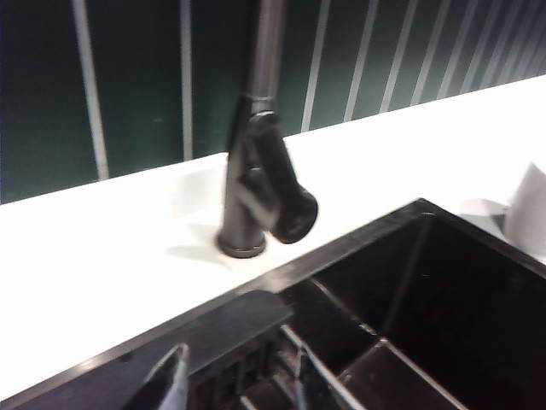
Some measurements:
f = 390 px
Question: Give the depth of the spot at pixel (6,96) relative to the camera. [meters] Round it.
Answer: 0.25 meters.

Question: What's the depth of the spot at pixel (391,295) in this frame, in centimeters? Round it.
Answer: 49 centimeters.

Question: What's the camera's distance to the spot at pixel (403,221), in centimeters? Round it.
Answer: 42 centimeters.

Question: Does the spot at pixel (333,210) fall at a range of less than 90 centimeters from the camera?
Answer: Yes.

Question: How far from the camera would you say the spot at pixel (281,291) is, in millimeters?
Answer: 316 millimeters.

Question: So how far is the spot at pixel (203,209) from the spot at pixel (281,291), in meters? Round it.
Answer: 0.13 meters.

